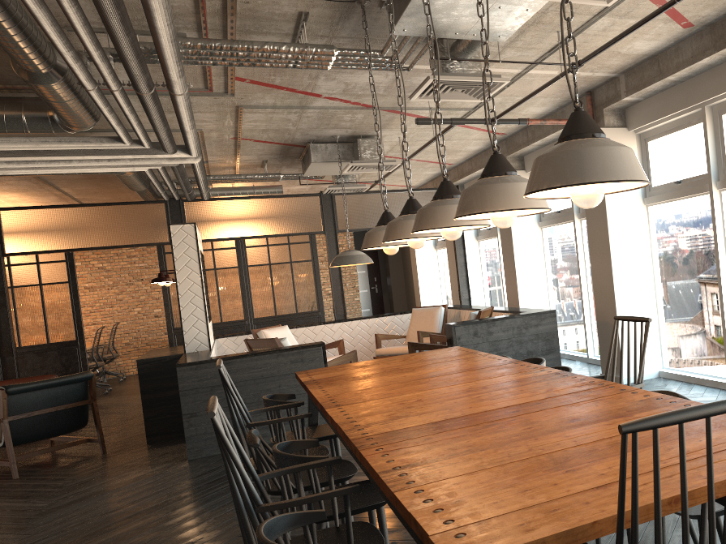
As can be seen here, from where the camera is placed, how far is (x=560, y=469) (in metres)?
1.80

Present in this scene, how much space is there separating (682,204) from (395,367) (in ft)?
11.4

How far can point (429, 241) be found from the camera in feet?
48.8

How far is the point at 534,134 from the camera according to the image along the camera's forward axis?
838 centimetres

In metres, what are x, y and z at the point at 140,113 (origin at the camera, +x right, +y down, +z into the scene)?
(-1.92, -1.45, 7.25)

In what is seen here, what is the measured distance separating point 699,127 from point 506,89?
76.8 inches

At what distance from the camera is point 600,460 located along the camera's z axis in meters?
1.80

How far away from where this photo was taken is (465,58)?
4591mm

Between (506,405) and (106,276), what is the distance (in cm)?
1339

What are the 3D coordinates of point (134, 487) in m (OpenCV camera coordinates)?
(-1.61, 1.62, 5.87)

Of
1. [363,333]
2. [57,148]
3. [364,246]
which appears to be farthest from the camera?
[363,333]

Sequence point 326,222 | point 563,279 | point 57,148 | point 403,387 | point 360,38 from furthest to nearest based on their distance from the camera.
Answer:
1. point 326,222
2. point 563,279
3. point 57,148
4. point 360,38
5. point 403,387

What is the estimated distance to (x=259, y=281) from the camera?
38.8ft

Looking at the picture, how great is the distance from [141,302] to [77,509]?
9.94 m

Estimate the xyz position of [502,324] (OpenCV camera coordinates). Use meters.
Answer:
(1.39, 0.55, 6.97)

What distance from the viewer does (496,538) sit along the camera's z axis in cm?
143

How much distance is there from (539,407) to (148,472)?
449cm

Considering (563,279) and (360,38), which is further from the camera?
(563,279)

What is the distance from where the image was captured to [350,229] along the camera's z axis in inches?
432

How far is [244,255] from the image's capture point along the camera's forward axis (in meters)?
11.8

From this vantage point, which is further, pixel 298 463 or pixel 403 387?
pixel 403 387

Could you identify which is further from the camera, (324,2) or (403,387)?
(324,2)

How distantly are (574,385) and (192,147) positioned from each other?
4879 millimetres
